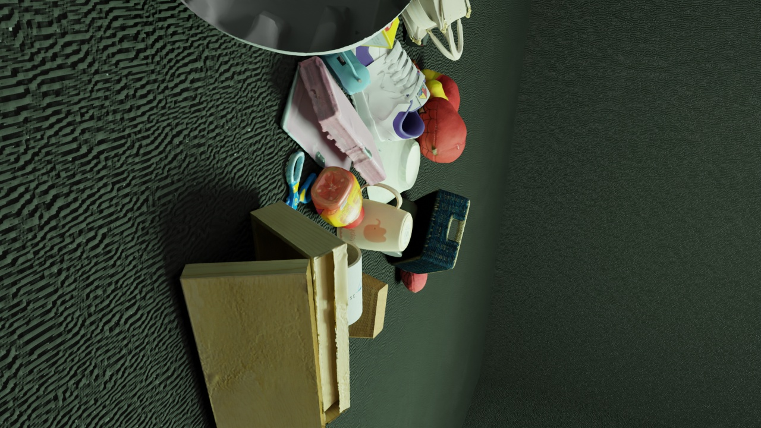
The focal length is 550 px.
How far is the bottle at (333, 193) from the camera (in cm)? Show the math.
Edges: (336, 166), (336, 227)
Physical size ≈ 8.7 cm
Apparent size = 227 - 166 = 61 px
Depth = focal length × physical size / apparent size = 550 × 8.7 / 61 = 78.4 cm
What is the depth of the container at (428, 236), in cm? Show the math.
Edges: (445, 190), (416, 273)
Physical size ≈ 17.9 cm
Apparent size = √((445 - 416)² + (273 - 190)²) = 88 px
Depth = focal length × physical size / apparent size = 550 × 17.9 / 88 = 111.9 cm
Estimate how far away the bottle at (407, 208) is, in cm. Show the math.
Edges: (404, 197), (398, 254)
Physical size ≈ 11.3 cm
Apparent size = √((404 - 398)² + (254 - 197)²) = 57 px
Depth = focal length × physical size / apparent size = 550 × 11.3 / 57 = 109.0 cm
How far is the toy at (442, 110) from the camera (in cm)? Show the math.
Edges: (444, 74), (439, 163)
Physical size ≈ 17.4 cm
Apparent size = √((444 - 439)² + (163 - 74)²) = 89 px
Depth = focal length × physical size / apparent size = 550 × 17.4 / 89 = 107.5 cm
